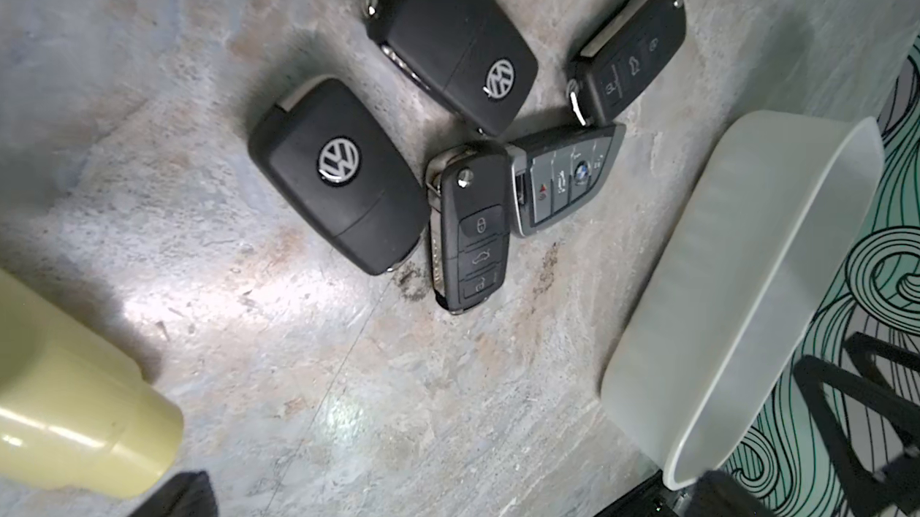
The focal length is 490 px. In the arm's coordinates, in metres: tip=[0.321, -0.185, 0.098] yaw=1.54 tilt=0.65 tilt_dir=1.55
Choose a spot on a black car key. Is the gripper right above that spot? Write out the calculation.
Black car key: pixel (438, 26)
Where the gripper would land: (279, 277)
Gap right in the picture ~ 0.052 m
Gap up in the picture ~ 0.070 m
Picture right, in the arm's axes = (cos(yaw), sin(yaw)) = (cos(1.54), sin(1.54)) = (0.031, 1.000)
Picture up, in the arm's axes = (-sin(yaw), cos(yaw)) = (-1.000, 0.031)
Move = gap right * picture right + gap up * picture up = 0.052 * (0.031, 1.000) + 0.070 * (-1.000, 0.031) = (-0.068, 0.054) m
Goal = tip + move = (0.321, -0.185) + (-0.068, 0.054) = (0.253, -0.131) m
Distance to move = sqrt((-0.068)**2 + 0.054**2) = 0.087 m
Lined up (within 0.02 m)? 0.087 >= 0.02, so no
